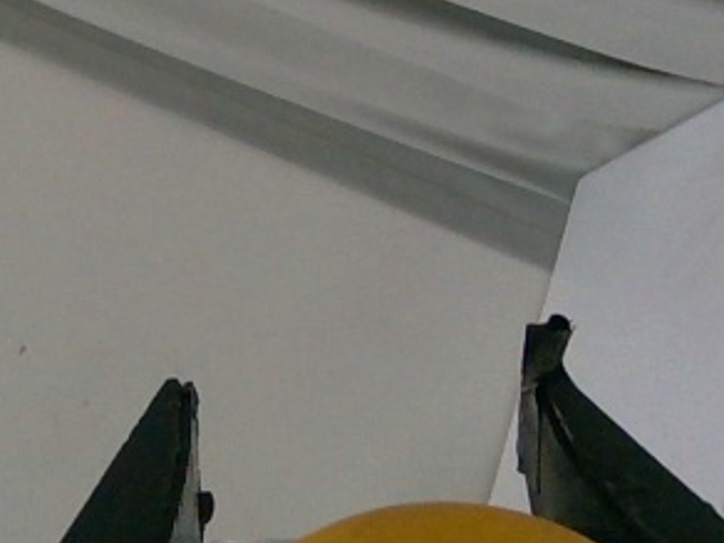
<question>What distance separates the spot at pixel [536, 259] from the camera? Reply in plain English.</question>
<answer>Approximately 919 millimeters.</answer>
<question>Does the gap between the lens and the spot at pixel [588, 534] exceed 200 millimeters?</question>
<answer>no</answer>
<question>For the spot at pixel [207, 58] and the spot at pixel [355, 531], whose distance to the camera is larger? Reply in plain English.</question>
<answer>The spot at pixel [207, 58].</answer>
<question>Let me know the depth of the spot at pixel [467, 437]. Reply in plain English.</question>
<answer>879 millimeters.</answer>
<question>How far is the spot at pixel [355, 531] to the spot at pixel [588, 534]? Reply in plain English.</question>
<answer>Around 26 millimeters.</answer>
